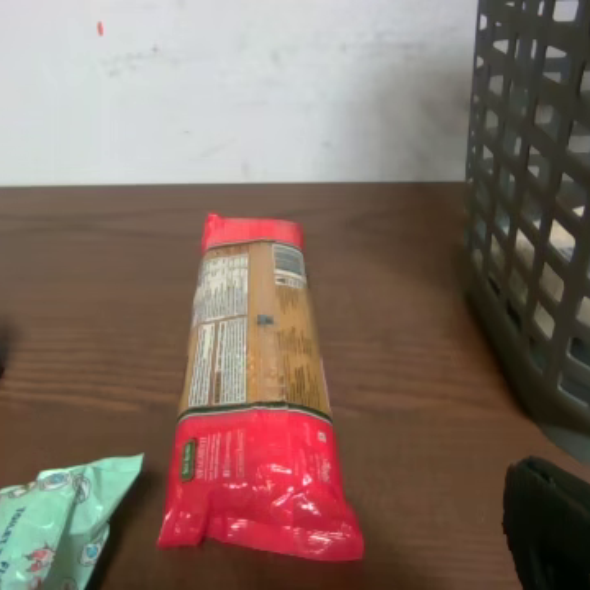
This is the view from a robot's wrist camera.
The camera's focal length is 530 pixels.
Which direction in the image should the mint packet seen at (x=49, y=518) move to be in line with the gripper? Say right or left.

Right.

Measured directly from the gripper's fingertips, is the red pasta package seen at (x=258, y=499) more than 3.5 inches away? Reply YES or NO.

YES.

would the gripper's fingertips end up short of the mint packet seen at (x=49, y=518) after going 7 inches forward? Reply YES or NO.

NO.

